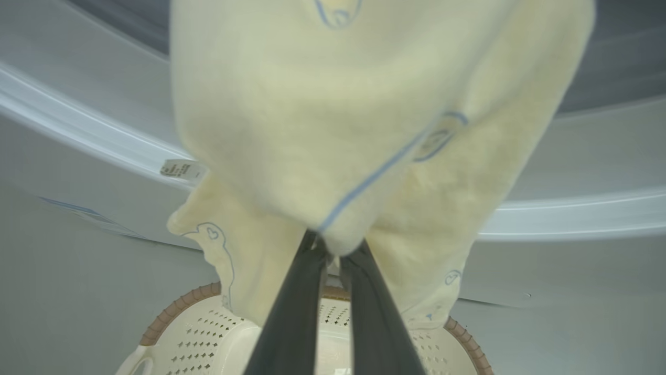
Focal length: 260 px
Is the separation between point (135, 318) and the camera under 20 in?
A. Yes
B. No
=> A
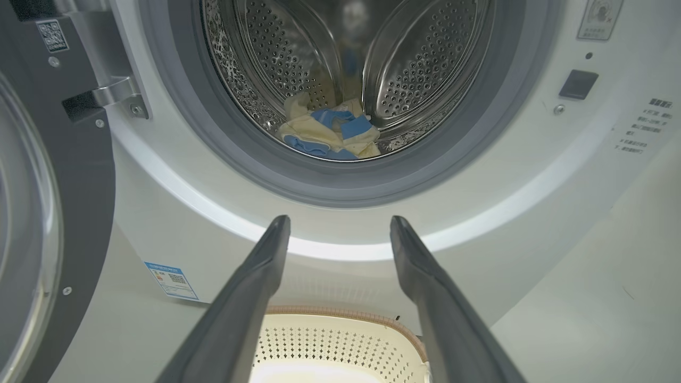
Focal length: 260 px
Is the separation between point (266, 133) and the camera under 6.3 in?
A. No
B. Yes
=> A
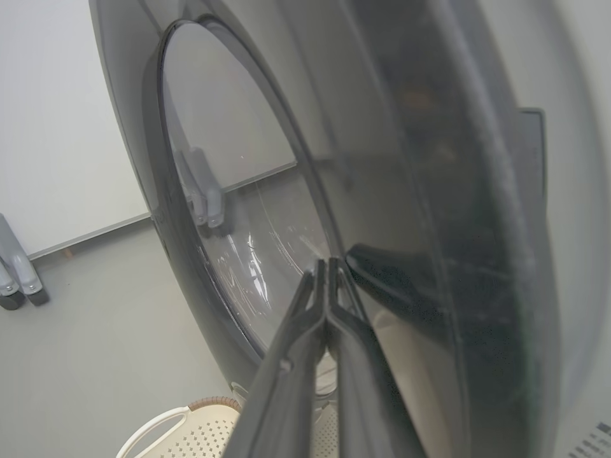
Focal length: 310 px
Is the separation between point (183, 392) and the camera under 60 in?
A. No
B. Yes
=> B
